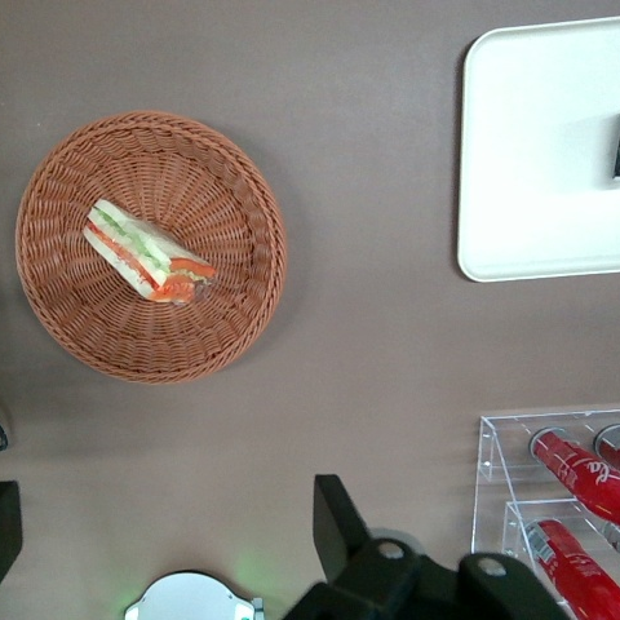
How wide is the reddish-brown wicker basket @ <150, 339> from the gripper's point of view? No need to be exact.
It measures about 29 centimetres.
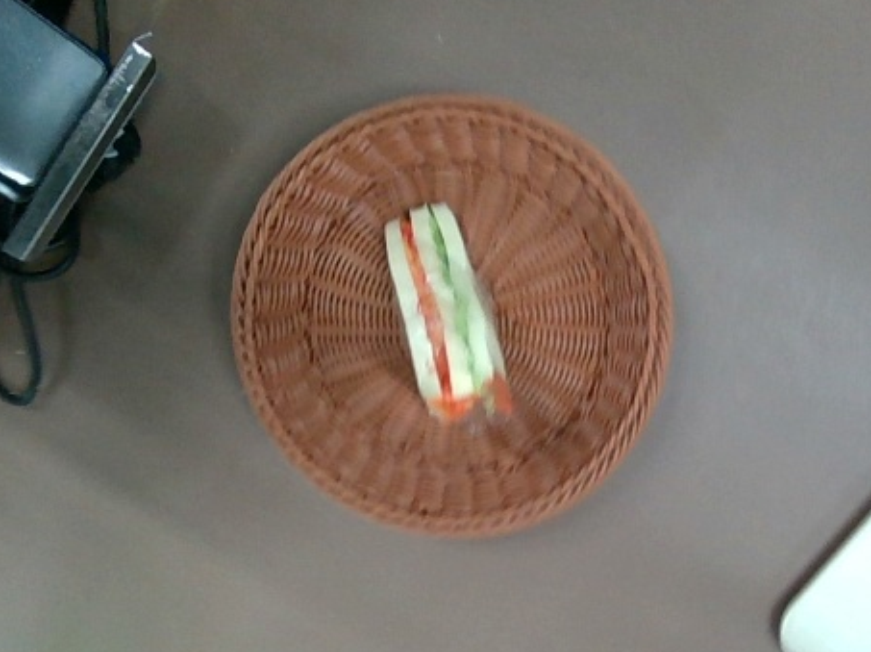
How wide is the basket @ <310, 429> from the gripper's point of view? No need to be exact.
It measures about 29 centimetres.
